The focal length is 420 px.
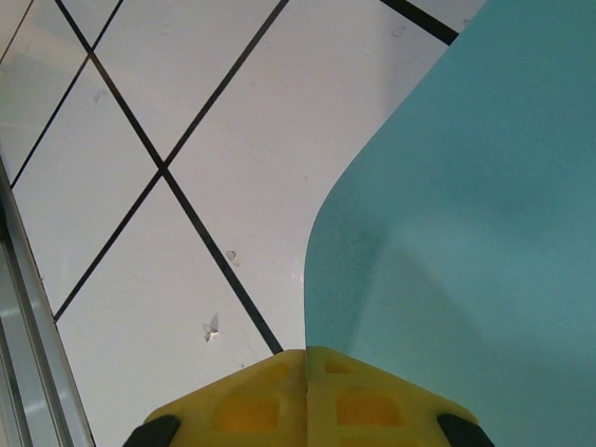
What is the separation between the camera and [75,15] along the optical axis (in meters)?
0.236

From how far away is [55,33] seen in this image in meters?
0.246

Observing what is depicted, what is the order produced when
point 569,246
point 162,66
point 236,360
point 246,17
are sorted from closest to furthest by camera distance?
point 569,246
point 236,360
point 246,17
point 162,66

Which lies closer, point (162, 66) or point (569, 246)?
point (569, 246)

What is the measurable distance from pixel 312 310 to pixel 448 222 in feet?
0.153

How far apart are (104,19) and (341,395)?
228 millimetres

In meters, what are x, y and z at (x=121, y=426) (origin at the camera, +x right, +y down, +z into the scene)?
(-0.070, 0.080, 0.164)

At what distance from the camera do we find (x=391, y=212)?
0.371ft

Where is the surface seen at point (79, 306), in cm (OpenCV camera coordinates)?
(-10.1, 3.8, 19.1)

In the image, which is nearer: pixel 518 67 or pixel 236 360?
pixel 518 67

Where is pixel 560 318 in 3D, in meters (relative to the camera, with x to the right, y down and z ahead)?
(0.056, 0.020, 0.088)

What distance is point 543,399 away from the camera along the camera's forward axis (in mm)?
88

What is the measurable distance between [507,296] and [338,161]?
60 millimetres

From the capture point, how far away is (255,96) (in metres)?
0.150

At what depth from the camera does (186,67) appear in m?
0.173

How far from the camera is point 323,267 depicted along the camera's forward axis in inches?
4.88

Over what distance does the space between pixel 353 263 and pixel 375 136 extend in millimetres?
37

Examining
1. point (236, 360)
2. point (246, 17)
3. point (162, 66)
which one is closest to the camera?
point (236, 360)

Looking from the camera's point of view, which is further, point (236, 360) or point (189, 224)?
point (189, 224)

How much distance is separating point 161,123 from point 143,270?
0.205 feet

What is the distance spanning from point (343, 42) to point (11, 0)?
291 millimetres

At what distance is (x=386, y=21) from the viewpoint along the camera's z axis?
0.125 m

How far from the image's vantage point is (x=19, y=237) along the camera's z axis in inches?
9.19
